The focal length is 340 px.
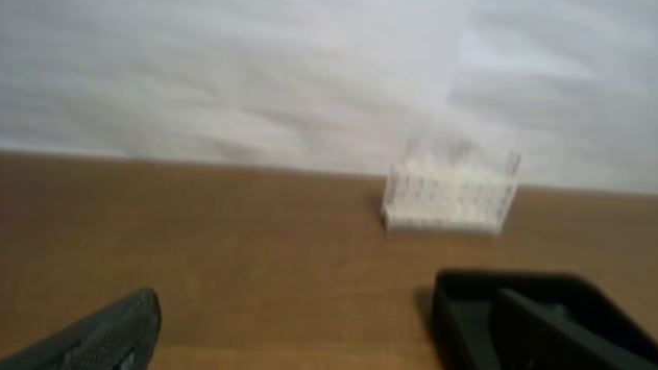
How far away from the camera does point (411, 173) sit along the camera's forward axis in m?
0.47

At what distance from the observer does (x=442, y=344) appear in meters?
0.33

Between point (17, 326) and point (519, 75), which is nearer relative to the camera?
point (17, 326)

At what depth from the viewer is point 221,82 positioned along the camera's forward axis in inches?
22.39

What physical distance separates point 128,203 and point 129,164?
0.472 ft

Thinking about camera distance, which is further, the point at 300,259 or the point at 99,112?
the point at 99,112

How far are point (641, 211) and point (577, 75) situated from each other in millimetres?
309

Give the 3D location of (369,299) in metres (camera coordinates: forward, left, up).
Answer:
(0.369, -0.044, -0.125)

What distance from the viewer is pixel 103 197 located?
485mm

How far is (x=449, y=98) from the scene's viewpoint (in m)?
0.61

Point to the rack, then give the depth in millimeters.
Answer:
(451,190), 480 millimeters

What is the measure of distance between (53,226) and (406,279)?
440 mm

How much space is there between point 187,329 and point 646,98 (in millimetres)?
864

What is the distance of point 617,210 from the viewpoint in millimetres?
667

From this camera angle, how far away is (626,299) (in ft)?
1.40

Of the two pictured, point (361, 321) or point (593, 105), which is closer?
point (361, 321)

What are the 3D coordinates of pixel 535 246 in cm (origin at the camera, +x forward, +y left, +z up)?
(51.1, -31.1, -9.3)

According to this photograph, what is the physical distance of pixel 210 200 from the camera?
51.1 centimetres
